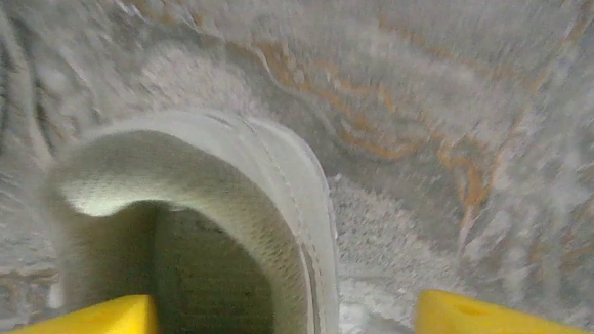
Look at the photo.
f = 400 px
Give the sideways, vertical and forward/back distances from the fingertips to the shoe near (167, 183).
left 2.3 cm, up 3.5 cm and back 0.2 cm
